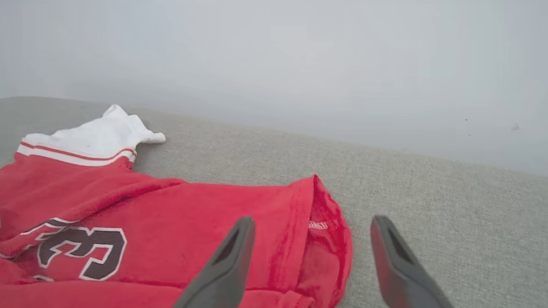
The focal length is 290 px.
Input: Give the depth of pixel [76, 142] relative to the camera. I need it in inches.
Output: 14.1 inches
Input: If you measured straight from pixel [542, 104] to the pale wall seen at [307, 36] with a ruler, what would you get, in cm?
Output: 33.4 centimeters
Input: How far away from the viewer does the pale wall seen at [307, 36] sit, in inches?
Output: 16.2 inches
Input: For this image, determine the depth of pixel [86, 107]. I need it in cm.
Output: 46.1 centimeters
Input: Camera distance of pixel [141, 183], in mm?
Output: 261 millimeters
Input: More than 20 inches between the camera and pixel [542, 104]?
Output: Nope
